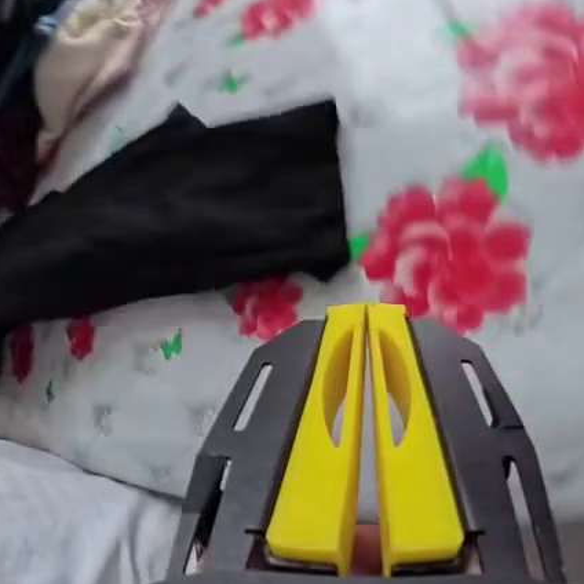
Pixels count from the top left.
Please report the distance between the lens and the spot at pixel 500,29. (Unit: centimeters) 34.7 cm
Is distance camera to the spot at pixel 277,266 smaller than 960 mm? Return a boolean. True
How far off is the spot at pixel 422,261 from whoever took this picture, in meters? 0.344 m
